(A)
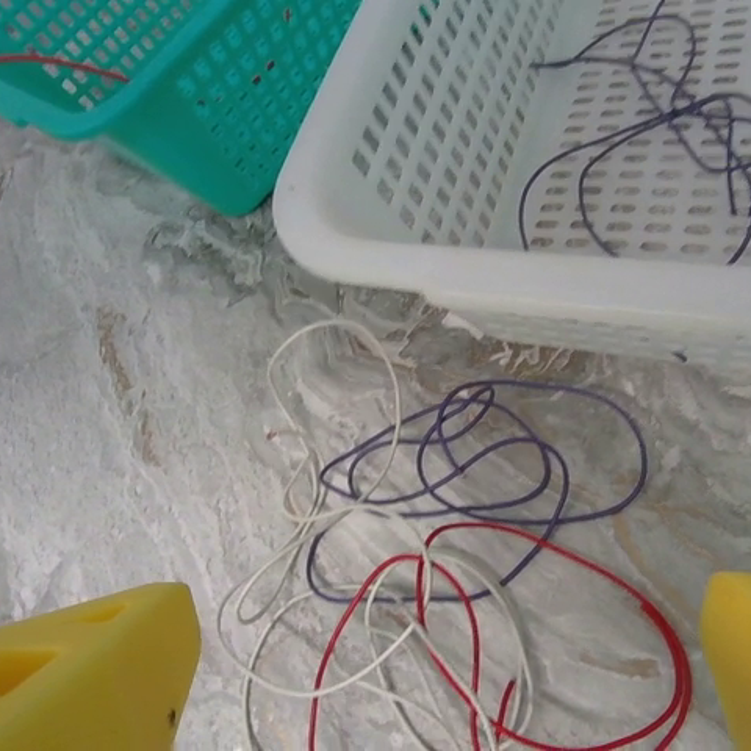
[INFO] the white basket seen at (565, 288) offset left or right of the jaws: right by 2.7 centimeters
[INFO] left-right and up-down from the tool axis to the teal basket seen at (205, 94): left by 10.7 centimeters; up by 7.0 centimeters
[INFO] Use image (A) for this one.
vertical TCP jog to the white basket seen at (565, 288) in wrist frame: up by 3.1 centimeters
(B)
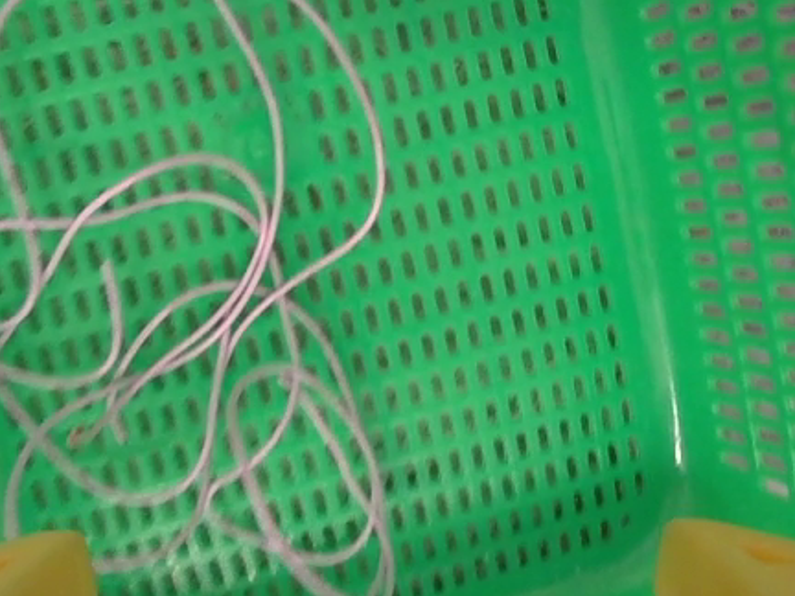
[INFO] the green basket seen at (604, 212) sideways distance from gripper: right by 6.6 centimeters
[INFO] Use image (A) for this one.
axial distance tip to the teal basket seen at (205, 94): 23.3 centimeters
